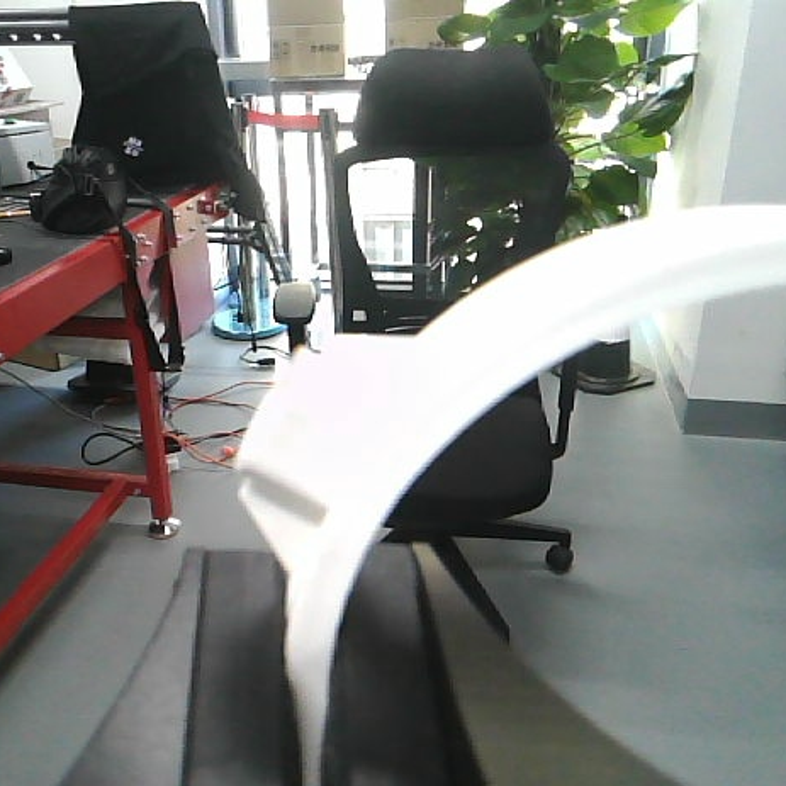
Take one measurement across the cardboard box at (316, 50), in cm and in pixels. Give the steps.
Physical span: about 24.9 cm
Endpoints: (269, 52), (344, 50)
Span in pixels = sqrt((344 - 269)^2 + (52 - 50)^2) = 75 px
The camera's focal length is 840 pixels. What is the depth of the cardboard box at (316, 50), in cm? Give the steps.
Depth = focal length * physical span / span in pixels = 840 * 24.9 / 75 = 278.9 cm
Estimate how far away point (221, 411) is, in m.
2.654
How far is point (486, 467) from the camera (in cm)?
149.5
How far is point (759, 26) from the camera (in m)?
1.906
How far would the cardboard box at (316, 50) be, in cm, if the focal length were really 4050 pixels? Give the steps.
Depth = focal length * physical span / span in pixels = 4050 * 24.9 / 75 = 1344.6 cm
